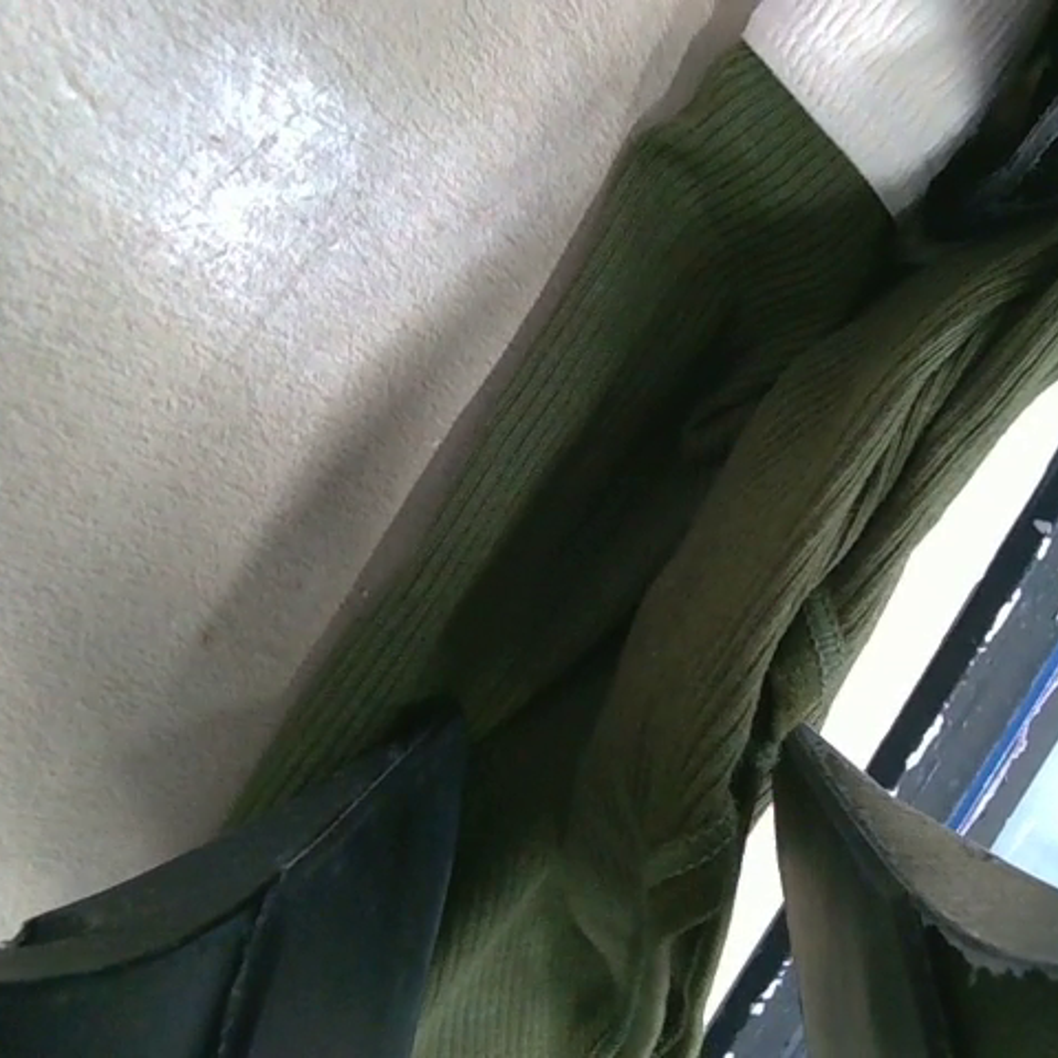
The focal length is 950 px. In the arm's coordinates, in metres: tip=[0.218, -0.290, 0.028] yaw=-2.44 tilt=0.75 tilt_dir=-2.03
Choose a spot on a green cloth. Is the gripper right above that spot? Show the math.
Green cloth: at (761, 397)
Spot straight below the gripper: (555, 636)
Gap right in the picture ~ 0.026 m
Gap up in the picture ~ 0.043 m
Picture right, in the arm's axes = (cos(yaw), sin(yaw)) = (cos(-2.44), sin(-2.44)) = (-0.764, -0.645)
Picture up, in the arm's axes = (-sin(yaw), cos(yaw)) = (0.645, -0.764)
Move = gap right * picture right + gap up * picture up = 0.026 * (-0.764, -0.645) + 0.043 * (0.645, -0.764) = (0.008, -0.050) m
New position = tip + move = (0.218, -0.290) + (0.008, -0.050) = (0.226, -0.340) m
Distance to move = sqrt(0.008**2 + (-0.050)**2) = 0.051 m
Lined up (within 0.02 m)? 0.051 >= 0.02, so no
